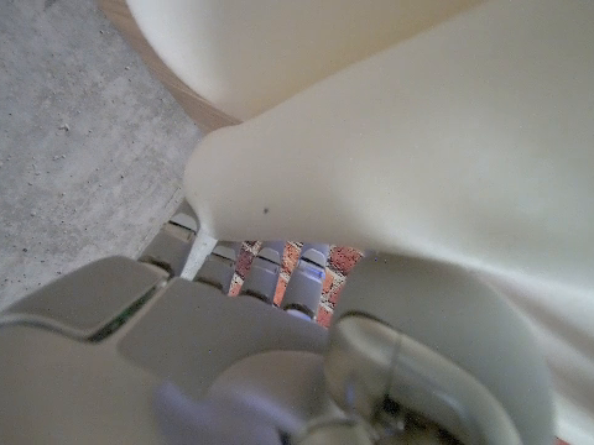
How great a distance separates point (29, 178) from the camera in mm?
334

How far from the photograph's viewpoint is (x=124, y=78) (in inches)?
15.09

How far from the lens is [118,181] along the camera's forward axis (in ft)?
1.451

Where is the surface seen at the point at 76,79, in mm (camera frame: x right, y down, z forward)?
(-282, -168, 336)

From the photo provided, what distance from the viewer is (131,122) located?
419 mm

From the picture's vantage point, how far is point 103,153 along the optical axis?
1.322 ft

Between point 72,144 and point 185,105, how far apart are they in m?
0.174

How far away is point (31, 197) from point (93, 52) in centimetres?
19.5

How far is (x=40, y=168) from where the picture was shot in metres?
0.341

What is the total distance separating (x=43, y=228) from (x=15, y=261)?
0.055 meters

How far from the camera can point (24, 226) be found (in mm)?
351

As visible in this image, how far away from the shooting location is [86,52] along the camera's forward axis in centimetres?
33.2

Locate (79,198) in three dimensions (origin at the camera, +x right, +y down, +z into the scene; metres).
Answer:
(-0.335, -0.034, 0.401)

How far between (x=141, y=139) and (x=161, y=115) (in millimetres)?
50

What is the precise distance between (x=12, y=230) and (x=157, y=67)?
285 mm

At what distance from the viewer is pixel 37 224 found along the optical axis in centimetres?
36.5

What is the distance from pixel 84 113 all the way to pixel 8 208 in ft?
0.491

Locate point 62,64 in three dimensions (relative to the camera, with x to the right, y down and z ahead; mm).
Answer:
(-284, -176, 317)
